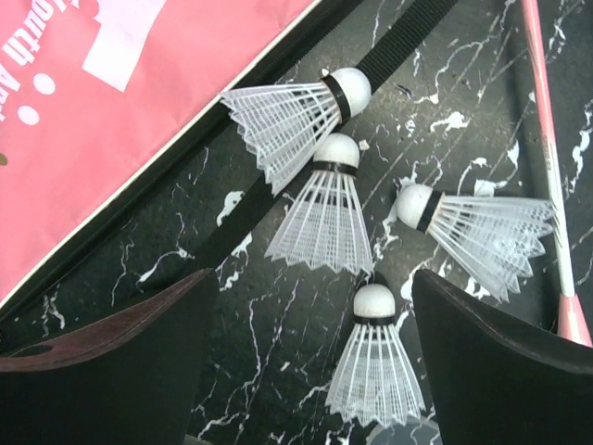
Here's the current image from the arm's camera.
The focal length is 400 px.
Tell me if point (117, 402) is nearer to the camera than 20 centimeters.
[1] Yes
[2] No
1
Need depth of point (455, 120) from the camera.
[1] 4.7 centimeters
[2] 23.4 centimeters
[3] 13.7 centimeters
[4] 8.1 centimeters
2
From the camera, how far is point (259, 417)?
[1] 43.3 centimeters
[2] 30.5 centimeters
2
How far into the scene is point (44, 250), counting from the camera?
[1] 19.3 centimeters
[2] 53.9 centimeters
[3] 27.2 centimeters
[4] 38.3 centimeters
3
